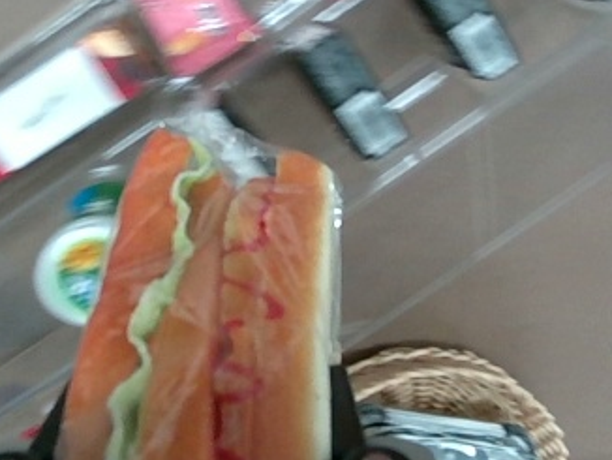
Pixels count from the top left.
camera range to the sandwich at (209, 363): 13.3 centimetres
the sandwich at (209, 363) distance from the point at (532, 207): 49.2 centimetres
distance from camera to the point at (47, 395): 55.5 centimetres
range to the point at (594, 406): 66.1 centimetres
